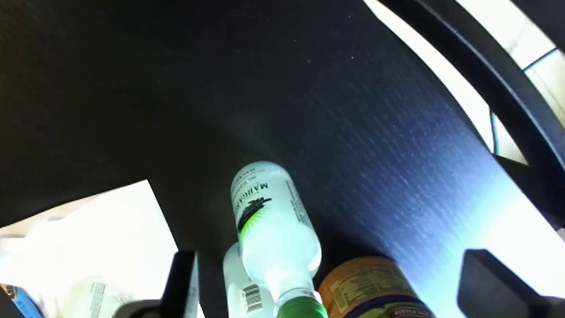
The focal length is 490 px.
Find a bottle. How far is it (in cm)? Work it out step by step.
Position in the image: (279, 242)
Edges: (247, 274), (318, 243)
Span in the image = √((318 − 247)² + (274 − 243)²) = 77 px
Real span ≈ 4.5 cm
Distance from the camera = focal length × real span / span in the image = 490 × 4.5 / 77 = 28.6 cm
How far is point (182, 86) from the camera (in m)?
0.337
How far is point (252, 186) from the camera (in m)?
0.331
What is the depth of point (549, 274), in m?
0.462
